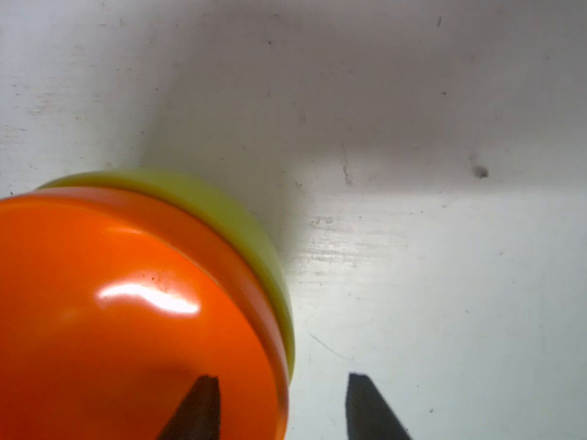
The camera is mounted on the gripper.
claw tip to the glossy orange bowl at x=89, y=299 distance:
8.8 cm
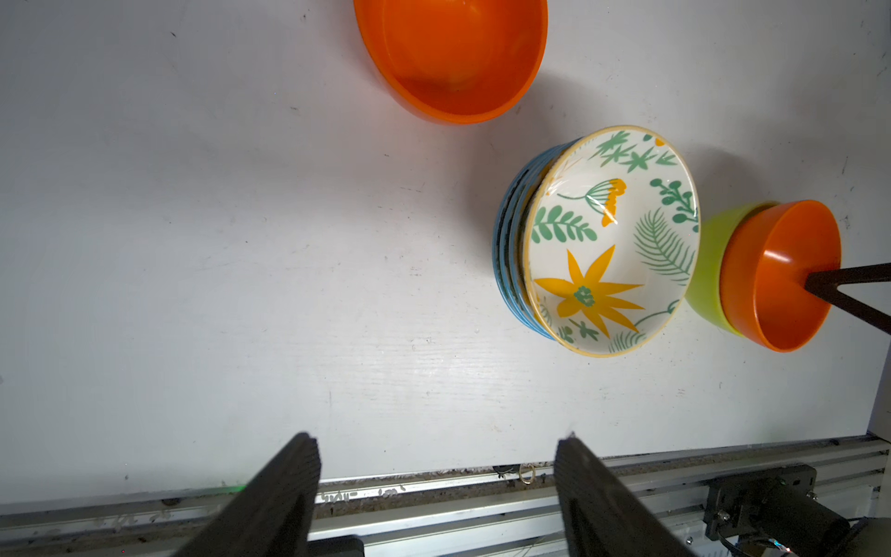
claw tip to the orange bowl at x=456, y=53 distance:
22.5 cm
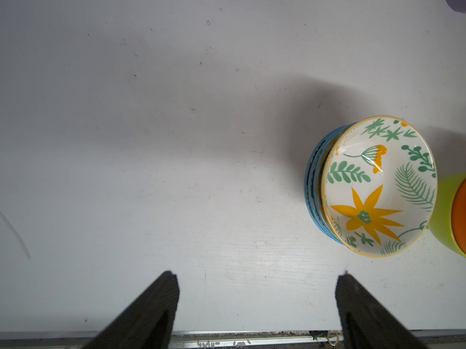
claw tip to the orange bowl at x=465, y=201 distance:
27.7 cm
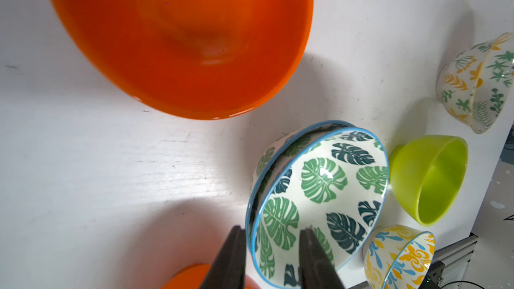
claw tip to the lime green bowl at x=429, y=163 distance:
21.4 cm
